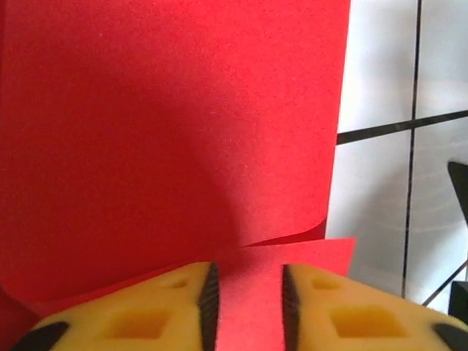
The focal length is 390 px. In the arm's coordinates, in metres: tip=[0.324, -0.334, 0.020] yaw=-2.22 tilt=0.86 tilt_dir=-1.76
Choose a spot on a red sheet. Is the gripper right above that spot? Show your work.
Red sheet: pixel (163, 66)
Going straight down, the gripper lands at: (221, 267)
Error right in the picture ≈ -0.016 m
Error up in the picture ≈ 0.051 m
Picture right, in the arm's axes = (cos(yaw), sin(yaw)) = (cos(-2.22), sin(-2.22)) = (-0.605, -0.797)
Picture up, in the arm's axes = (-sin(yaw), cos(yaw)) = (0.797, -0.605)
Move = error right × picture right + error up × picture up = -0.016 × (-0.605, -0.797) + 0.051 × (0.797, -0.605) = (0.050, -0.018) m
New position = tip + move = (0.324, -0.334) + (0.050, -0.018) = (0.374, -0.352) m
Distance to move = √(0.050² + (-0.018)²) = 0.053 m
Lined up (within 0.02 m)? 0.053 ≥ 0.02, so no
